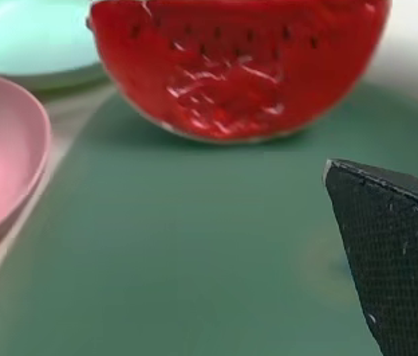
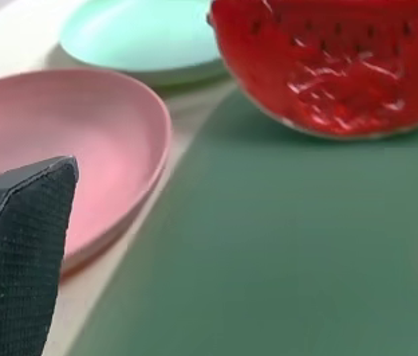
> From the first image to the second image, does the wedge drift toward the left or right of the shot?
right
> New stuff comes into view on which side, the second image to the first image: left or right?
right
